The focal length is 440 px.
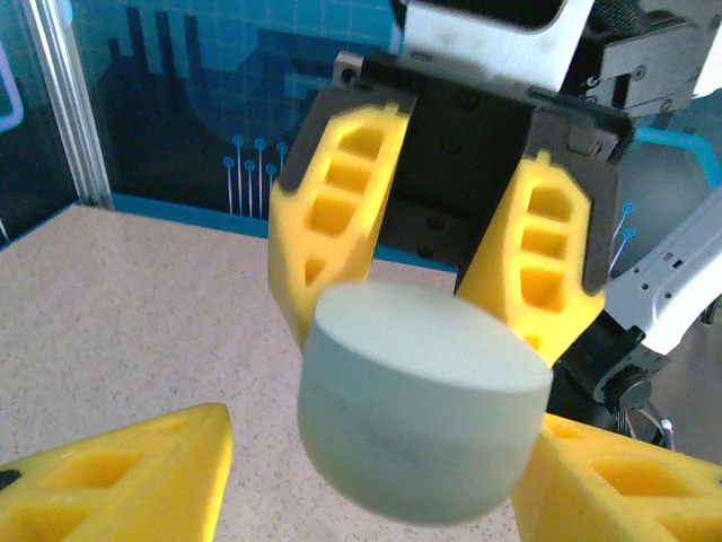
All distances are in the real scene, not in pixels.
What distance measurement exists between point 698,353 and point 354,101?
708mm

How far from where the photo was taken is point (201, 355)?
49.8cm

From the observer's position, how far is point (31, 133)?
0.649 m

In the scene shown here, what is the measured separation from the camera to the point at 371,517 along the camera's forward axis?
0.372 meters

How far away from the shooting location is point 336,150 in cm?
10.8

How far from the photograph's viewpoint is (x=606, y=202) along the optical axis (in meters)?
0.107

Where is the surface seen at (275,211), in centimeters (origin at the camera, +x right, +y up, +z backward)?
(-1.9, 1.3, -10.0)

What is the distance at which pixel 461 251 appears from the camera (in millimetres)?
160

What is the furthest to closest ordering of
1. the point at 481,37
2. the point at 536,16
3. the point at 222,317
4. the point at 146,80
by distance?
the point at 146,80 > the point at 222,317 > the point at 481,37 > the point at 536,16

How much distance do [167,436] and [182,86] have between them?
2.312 feet

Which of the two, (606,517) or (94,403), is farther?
(94,403)

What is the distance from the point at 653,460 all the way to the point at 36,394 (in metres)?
0.529

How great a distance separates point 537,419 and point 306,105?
25.61 inches

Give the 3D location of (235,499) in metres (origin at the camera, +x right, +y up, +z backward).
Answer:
(-0.107, -0.196, -0.372)

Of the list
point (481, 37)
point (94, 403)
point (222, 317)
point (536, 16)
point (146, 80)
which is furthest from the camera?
point (146, 80)

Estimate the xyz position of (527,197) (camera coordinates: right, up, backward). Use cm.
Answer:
(4.1, 1.8, -10.7)

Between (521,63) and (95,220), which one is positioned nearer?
(521,63)

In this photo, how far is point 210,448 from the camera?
0.261ft

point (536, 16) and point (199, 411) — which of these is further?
point (536, 16)

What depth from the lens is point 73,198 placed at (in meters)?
0.758

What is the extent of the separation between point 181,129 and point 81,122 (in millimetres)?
162

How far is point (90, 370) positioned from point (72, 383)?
20mm

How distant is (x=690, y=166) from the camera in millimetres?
601
